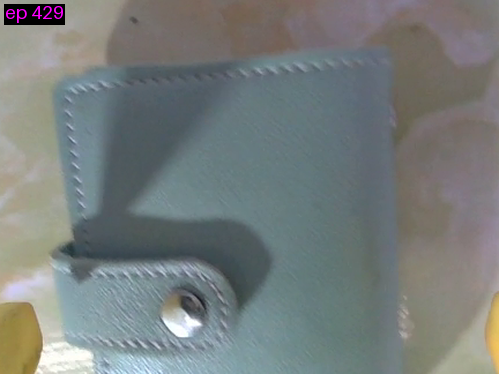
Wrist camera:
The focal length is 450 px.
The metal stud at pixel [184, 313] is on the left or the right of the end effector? Left
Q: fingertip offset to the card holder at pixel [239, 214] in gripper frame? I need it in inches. Left by 0.2 in, then up by 0.7 in, then forward by 0.4 in
